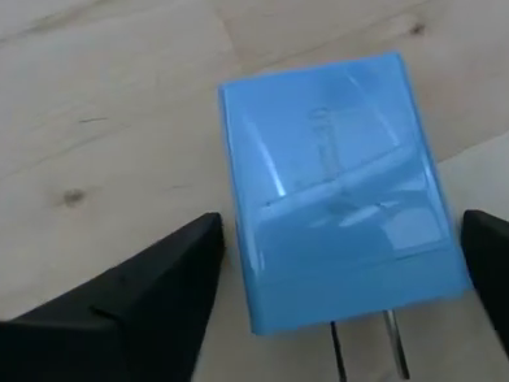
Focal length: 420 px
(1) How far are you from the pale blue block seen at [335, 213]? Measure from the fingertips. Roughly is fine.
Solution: Roughly 3 centimetres.
